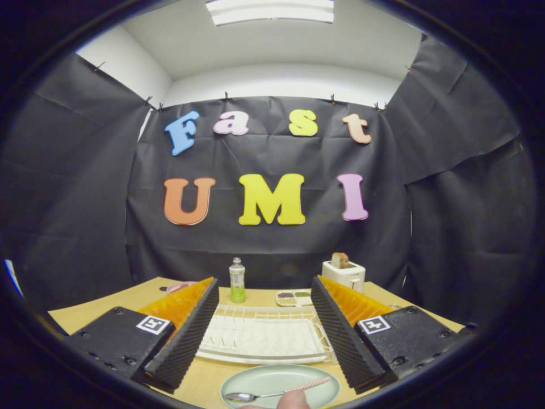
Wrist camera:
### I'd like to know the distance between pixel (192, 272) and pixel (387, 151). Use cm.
138.1

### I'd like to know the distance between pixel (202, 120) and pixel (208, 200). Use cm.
58.6

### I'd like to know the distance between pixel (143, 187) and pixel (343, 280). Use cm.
107.8

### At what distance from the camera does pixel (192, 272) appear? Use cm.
79.1

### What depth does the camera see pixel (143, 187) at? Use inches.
32.3

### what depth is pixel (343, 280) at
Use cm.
55.9

